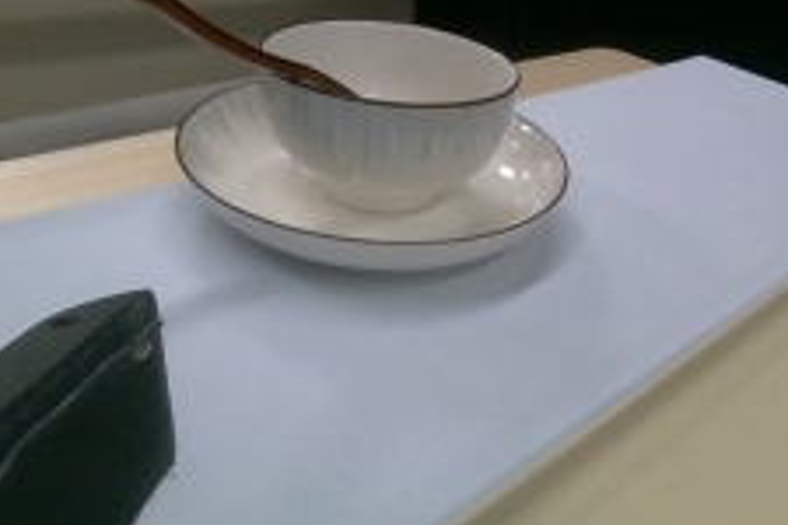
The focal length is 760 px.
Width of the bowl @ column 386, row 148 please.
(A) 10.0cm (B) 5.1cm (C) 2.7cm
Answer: (A)
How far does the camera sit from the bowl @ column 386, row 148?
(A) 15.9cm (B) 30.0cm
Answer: (B)
